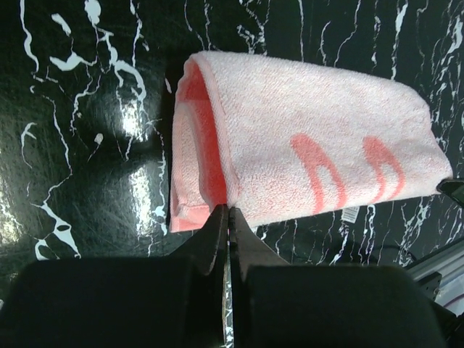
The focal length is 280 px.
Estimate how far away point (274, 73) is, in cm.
18.5
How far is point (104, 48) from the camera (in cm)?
17.4
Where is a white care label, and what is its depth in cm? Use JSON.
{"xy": [351, 215], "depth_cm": 35.2}
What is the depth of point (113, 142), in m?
0.192
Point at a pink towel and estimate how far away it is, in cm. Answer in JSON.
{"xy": [279, 139], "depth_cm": 17.4}
